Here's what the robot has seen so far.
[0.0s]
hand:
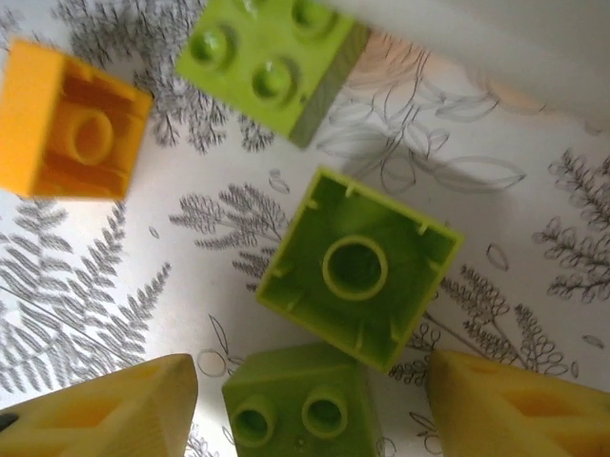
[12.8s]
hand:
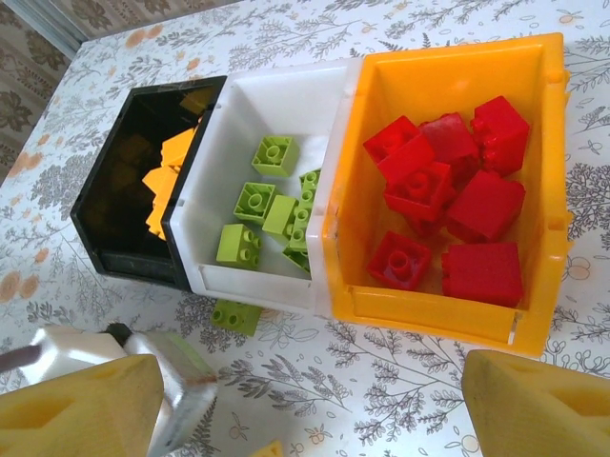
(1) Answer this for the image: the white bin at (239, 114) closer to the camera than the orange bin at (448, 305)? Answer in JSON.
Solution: {"answer": false}
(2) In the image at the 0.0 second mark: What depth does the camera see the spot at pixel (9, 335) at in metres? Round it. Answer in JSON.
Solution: {"answer_m": 0.12}
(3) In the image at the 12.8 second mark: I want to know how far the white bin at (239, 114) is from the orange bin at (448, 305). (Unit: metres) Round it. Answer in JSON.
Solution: {"answer_m": 0.22}
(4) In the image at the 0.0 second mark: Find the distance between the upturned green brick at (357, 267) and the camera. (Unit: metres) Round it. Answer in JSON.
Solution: {"answer_m": 0.08}
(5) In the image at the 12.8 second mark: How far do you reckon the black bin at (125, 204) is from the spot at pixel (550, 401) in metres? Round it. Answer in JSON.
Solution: {"answer_m": 0.37}
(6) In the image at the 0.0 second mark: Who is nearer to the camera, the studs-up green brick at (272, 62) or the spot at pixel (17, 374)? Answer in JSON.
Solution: {"answer": "studs-up green brick at (272, 62)"}
